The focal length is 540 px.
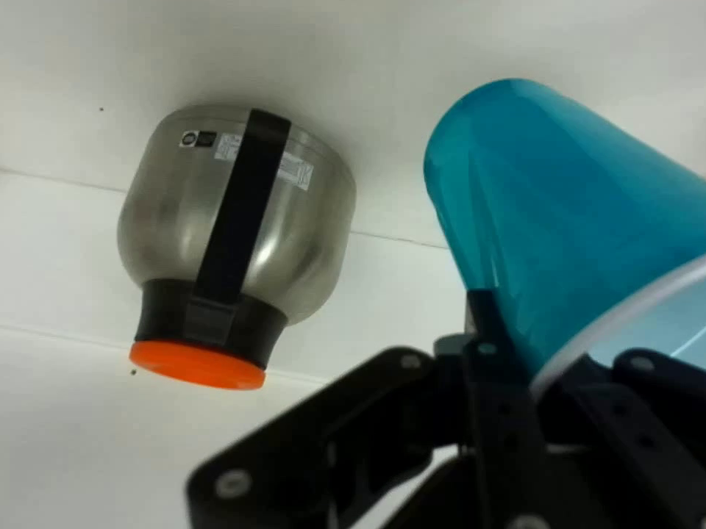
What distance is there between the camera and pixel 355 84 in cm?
35.6

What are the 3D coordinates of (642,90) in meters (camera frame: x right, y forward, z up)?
(0.170, 0.306, 0.102)

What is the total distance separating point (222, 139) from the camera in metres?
0.368

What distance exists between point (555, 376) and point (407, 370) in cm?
3.1

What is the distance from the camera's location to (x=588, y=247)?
0.393ft

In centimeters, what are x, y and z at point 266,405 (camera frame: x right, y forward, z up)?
(-7.7, 49.0, -12.6)

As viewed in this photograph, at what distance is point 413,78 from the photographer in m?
0.340

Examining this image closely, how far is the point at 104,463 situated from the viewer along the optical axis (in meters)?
0.473

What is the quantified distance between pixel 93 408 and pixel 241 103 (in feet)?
0.981

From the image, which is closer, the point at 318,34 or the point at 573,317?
the point at 573,317

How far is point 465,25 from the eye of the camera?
0.295 meters

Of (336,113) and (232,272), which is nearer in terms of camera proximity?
(232,272)

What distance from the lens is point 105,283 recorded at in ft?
1.735

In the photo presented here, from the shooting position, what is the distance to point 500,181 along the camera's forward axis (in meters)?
0.155

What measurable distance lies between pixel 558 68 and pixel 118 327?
42.7 cm

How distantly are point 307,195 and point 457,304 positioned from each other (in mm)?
209

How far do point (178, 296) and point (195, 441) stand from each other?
0.186m

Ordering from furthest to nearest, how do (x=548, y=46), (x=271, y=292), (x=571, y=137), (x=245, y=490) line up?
(x=271, y=292) → (x=548, y=46) → (x=571, y=137) → (x=245, y=490)

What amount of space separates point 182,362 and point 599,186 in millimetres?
288

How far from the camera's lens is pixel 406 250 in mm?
538

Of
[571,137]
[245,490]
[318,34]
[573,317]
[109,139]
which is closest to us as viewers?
[245,490]

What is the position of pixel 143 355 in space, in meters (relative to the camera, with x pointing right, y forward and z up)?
(-0.133, 0.355, -0.059)

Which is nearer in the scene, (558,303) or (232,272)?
(558,303)
